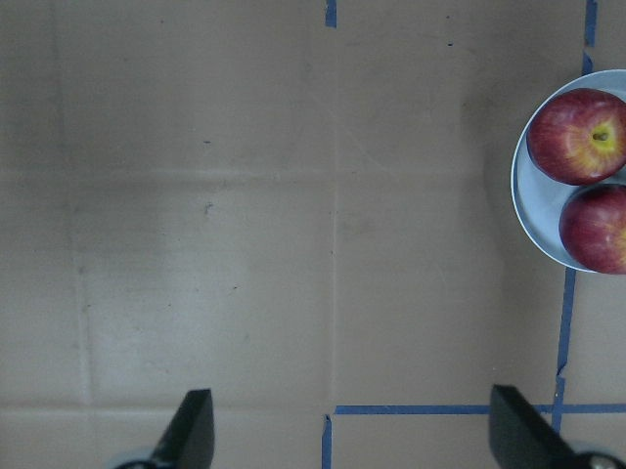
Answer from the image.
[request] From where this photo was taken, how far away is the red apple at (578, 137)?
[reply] 356 millimetres
